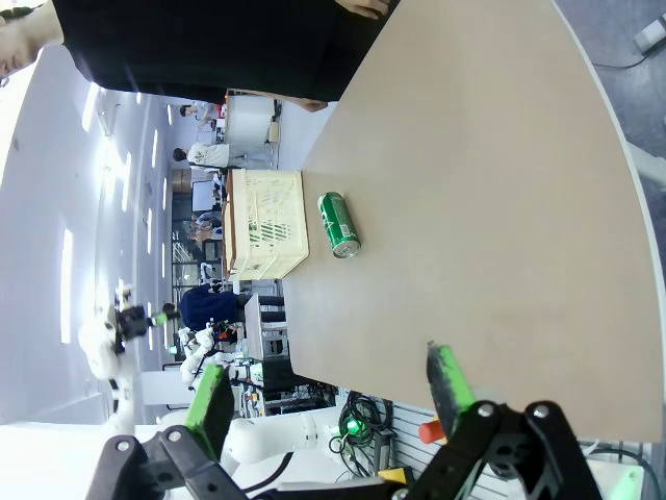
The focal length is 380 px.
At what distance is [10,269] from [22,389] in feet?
2.917

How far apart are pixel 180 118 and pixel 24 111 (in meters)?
3.198

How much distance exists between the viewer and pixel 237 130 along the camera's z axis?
5781 millimetres

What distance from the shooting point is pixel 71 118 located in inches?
125.22

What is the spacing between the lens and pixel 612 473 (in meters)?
0.314

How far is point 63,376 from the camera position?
2689mm

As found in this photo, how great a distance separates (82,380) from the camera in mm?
3092

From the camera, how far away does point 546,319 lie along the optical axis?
0.311 metres

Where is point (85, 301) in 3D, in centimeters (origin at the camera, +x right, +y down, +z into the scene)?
(-280.5, 47.3, 355.9)

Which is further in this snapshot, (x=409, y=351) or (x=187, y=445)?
(x=409, y=351)

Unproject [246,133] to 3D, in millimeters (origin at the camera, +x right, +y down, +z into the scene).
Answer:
(-1497, -2056, 5861)

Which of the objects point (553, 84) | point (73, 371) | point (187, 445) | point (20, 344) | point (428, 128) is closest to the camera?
point (187, 445)

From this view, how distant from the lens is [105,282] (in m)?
4.069

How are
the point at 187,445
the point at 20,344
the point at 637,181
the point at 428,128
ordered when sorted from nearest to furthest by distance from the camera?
the point at 187,445, the point at 637,181, the point at 428,128, the point at 20,344

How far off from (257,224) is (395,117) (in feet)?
1.631

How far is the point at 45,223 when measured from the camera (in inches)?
106.30

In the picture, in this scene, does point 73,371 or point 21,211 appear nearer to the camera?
point 21,211

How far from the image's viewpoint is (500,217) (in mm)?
367

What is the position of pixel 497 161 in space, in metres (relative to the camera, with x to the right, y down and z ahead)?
(0.170, -0.102, 0.366)

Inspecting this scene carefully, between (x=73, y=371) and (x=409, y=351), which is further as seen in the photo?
(x=73, y=371)

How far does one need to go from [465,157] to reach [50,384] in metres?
3.448

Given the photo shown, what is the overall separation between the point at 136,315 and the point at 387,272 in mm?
747

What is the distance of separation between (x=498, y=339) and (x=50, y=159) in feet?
12.839
